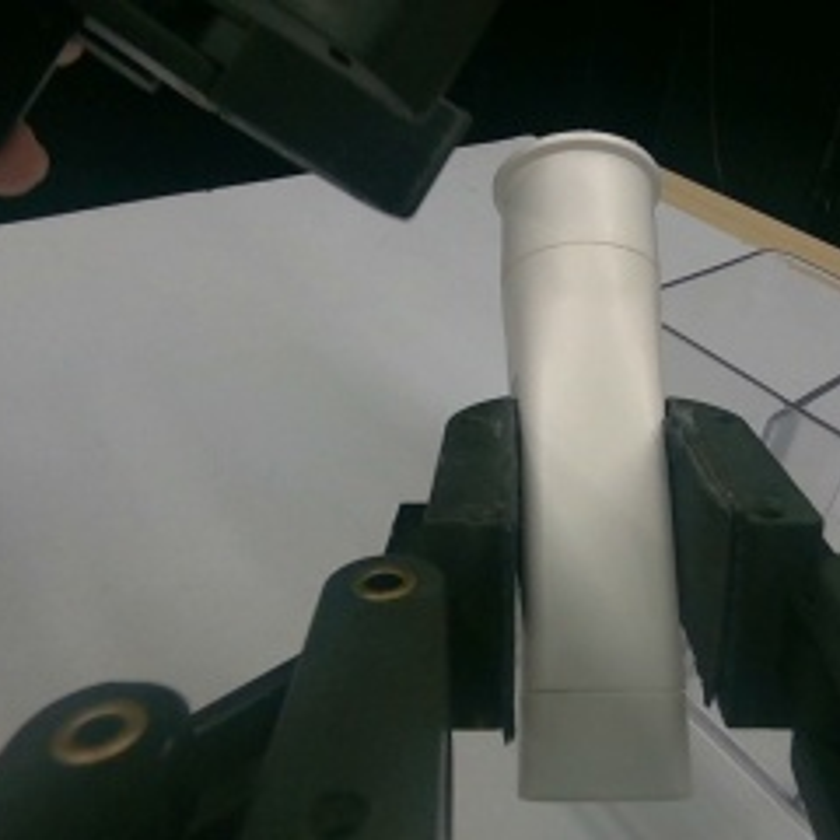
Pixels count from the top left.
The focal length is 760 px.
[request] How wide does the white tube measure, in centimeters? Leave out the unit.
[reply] 1.5
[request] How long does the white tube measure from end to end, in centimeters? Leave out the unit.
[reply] 7.3
